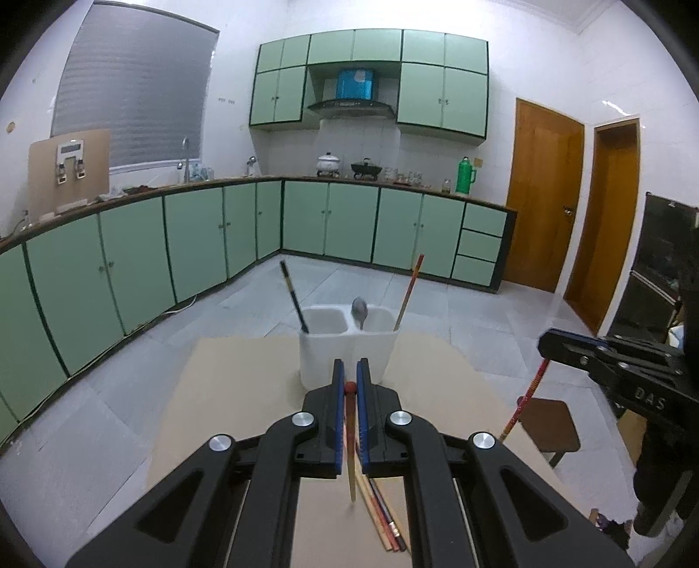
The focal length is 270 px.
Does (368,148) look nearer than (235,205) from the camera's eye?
No

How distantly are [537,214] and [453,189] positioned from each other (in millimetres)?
1052

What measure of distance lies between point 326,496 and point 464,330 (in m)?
1.563

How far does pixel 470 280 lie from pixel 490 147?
1.399 m

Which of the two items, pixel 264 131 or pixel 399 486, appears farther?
pixel 264 131

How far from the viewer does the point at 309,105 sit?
214.7 centimetres

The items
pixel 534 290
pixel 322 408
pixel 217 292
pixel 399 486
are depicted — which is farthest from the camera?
pixel 534 290

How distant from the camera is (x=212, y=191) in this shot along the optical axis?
1.515 meters

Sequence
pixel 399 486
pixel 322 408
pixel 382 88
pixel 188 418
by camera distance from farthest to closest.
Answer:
pixel 382 88
pixel 188 418
pixel 399 486
pixel 322 408

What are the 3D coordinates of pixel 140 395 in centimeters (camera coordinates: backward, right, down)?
(-84.8, -91.9, 43.0)

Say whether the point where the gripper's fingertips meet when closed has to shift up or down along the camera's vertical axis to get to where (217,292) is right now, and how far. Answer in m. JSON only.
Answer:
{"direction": "up", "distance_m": 0.068}

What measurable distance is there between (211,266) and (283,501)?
1921mm

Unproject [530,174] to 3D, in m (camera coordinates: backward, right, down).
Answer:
(-2.068, 1.851, -1.254)

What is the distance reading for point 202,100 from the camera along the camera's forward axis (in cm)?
158.2

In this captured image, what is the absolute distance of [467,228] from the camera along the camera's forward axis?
6.689 feet

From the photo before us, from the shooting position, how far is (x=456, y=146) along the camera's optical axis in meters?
2.211

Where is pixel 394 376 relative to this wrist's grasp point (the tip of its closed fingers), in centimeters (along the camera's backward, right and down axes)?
(-34.0, 8.2, 11.0)

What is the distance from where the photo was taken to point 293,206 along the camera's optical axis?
242.8 centimetres

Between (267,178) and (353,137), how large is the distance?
105.0 cm

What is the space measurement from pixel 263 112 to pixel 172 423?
9.476 ft

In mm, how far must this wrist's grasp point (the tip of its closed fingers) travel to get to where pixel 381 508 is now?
248

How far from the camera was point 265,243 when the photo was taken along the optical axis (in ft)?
7.632

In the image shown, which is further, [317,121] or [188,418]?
[317,121]

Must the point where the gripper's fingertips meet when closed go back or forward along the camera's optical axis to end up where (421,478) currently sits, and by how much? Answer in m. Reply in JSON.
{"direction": "back", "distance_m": 0.078}

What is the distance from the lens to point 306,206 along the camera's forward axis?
2.392 m

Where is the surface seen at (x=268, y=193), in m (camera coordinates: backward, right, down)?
(-2.167, -0.721, -0.921)

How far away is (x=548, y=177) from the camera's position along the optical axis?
2001mm
